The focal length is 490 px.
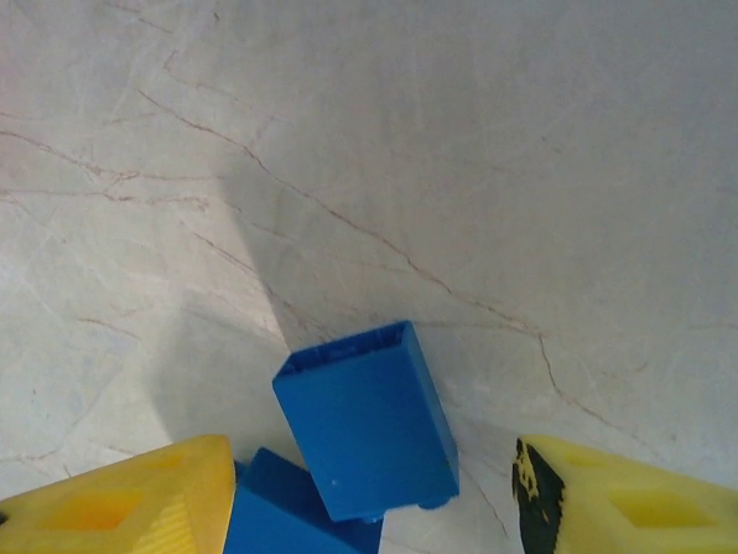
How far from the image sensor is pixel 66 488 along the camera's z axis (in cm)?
6.9

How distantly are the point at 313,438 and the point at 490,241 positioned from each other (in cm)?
5.9

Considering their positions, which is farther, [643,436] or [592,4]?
[643,436]

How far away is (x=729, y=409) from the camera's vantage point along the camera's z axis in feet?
0.356

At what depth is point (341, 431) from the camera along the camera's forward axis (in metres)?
0.107

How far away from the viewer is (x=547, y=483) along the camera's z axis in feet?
0.251

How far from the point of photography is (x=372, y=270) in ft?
0.367

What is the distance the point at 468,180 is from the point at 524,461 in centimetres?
5.6

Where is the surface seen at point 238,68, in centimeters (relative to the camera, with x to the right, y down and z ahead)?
(-2.8, -4.5, 10.4)

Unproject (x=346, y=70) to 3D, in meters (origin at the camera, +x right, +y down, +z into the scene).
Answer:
(-0.005, -0.043, 0.100)

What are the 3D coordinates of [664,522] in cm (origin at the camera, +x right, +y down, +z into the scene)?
(4.3, 3.6, 7.1)

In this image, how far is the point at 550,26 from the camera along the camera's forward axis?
9.3cm

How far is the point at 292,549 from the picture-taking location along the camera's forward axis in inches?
4.68

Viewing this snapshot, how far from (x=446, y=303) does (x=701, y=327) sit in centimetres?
5.5

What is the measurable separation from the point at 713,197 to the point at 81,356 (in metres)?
0.156

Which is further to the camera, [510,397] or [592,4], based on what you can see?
[510,397]

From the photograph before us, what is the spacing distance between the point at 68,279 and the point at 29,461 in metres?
0.063

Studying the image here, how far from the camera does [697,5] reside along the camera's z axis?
89mm

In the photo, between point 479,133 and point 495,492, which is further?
point 495,492

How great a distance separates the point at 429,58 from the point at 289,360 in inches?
2.88

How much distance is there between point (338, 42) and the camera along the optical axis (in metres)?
0.099
